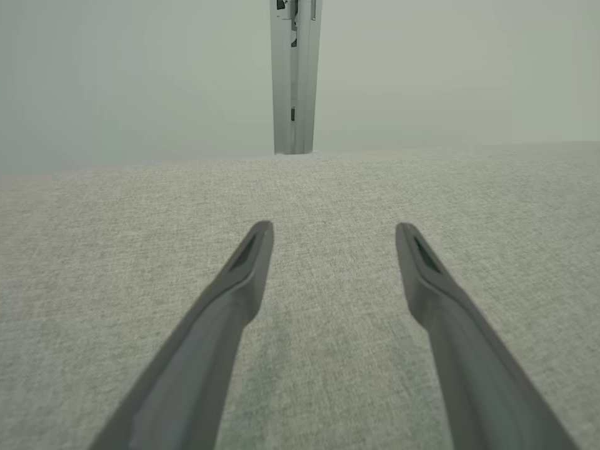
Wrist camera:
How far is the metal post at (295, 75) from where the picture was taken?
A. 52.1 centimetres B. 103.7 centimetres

A

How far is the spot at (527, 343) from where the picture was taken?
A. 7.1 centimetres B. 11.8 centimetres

B

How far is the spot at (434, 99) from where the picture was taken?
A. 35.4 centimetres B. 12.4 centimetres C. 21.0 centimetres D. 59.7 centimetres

D

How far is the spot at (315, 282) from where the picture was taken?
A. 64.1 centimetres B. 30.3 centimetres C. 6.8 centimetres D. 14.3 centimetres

D

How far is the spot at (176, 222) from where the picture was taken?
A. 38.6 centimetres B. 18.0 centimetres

B

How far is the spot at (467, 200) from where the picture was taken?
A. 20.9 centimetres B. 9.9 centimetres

A

